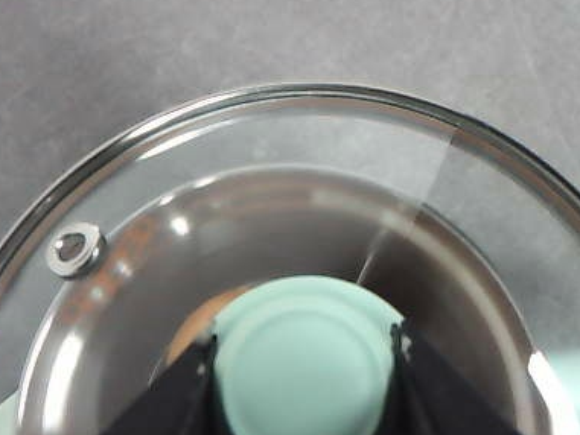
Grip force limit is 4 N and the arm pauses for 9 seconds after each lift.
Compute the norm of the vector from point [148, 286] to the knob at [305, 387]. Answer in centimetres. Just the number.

7.7

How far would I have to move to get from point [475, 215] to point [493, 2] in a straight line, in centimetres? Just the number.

15.7

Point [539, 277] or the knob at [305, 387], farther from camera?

point [539, 277]

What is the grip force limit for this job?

The grip force limit is 4 N.

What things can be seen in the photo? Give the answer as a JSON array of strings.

["glass lid", "mint green knob", "metal rim", "small metal vent ring", "dark gripper fingers", "grey surface"]

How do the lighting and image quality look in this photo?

The light makes bright reflections on the shiny surfaces, and the picture is a little soft.

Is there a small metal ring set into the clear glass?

Yes, on the left side.

